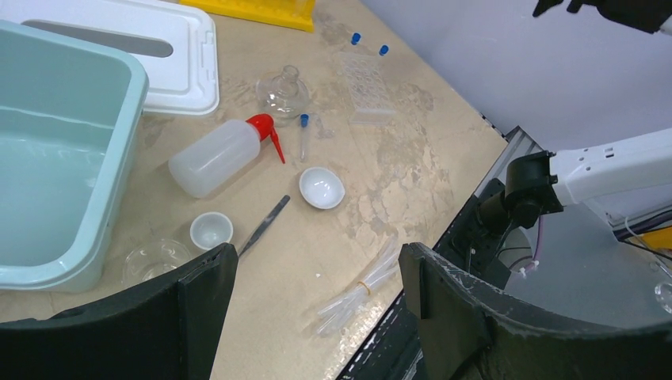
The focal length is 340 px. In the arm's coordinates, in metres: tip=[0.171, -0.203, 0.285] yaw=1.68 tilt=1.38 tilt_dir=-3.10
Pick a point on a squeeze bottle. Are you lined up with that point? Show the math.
Squeeze bottle: pixel (204, 165)
Where the gripper would land if it went straight down: (244, 338)
Offset right in the picture ≈ -0.076 m
Offset up in the picture ≈ 0.173 m
Picture right, in the arm's axes = (cos(yaw), sin(yaw)) = (cos(1.68), sin(1.68)) = (-0.109, 0.994)
Picture up, in the arm's axes = (-sin(yaw), cos(yaw)) = (-0.994, -0.109)
Move = offset right × picture right + offset up × picture up = -0.076 × (-0.109, 0.994) + 0.173 × (-0.994, -0.109) = (-0.164, -0.094) m
Goal = tip + move = (0.171, -0.203) + (-0.164, -0.094) = (0.007, -0.297) m
Distance to move = √((-0.164)² + (-0.094)²) = 0.189 m
Lined up (within 0.02 m)? 0.189 ≥ 0.02, so no
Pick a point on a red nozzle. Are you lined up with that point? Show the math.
Red nozzle: pixel (260, 120)
Where the gripper would land if it went straight down: (244, 338)
Offset right in the picture ≈ -0.021 m (measured parallel to the ground, though from here the point appears right of the landing spot)
Offset up in the picture ≈ 0.265 m
Picture right, in the arm's axes = (cos(yaw), sin(yaw)) = (cos(1.68), sin(1.68)) = (-0.109, 0.994)
Picture up, in the arm's axes = (-sin(yaw), cos(yaw)) = (-0.994, -0.109)
Move = offset right × picture right + offset up × picture up = -0.021 × (-0.109, 0.994) + 0.265 × (-0.994, -0.109) = (-0.261, -0.050) m
Goal = tip + move = (0.171, -0.203) + (-0.261, -0.050) = (-0.090, -0.253) m
Distance to move = √((-0.261)² + (-0.050)²) = 0.266 m
Lined up (within 0.02 m)? 0.266 ≥ 0.02, so no
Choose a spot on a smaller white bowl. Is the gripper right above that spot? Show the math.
Smaller white bowl: pixel (320, 185)
Where the gripper would land if it went straight down: (244, 338)
Offset right in the picture ≈ 0.076 m
Offset up in the picture ≈ 0.203 m
Picture right, in the arm's axes = (cos(yaw), sin(yaw)) = (cos(1.68), sin(1.68)) = (-0.109, 0.994)
Picture up, in the arm's axes = (-sin(yaw), cos(yaw)) = (-0.994, -0.109)
Move = offset right × picture right + offset up × picture up = 0.076 × (-0.109, 0.994) + 0.203 × (-0.994, -0.109) = (-0.210, 0.053) m
Goal = tip + move = (0.171, -0.203) + (-0.210, 0.053) = (-0.039, -0.150) m
Distance to move = √((-0.210)² + 0.053²) = 0.217 m
Lined up (within 0.02 m)? 0.217 ≥ 0.02, so no
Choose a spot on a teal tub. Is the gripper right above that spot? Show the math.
Teal tub: pixel (73, 82)
Where the gripper would land if it went straight down: (244, 338)
Offset right in the picture ≈ -0.202 m
Offset up in the picture ≈ 0.202 m
Picture right, in the arm's axes = (cos(yaw), sin(yaw)) = (cos(1.68), sin(1.68)) = (-0.109, 0.994)
Picture up, in the arm's axes = (-sin(yaw), cos(yaw)) = (-0.994, -0.109)
Move = offset right × picture right + offset up × picture up = -0.202 × (-0.109, 0.994) + 0.202 × (-0.994, -0.109) = (-0.179, -0.223) m
Goal = tip + move = (0.171, -0.203) + (-0.179, -0.223) = (-0.008, -0.426) m
Distance to move = √((-0.179)² + (-0.223)²) = 0.286 m
Lined up (within 0.02 m)? 0.286 ≥ 0.02, so no
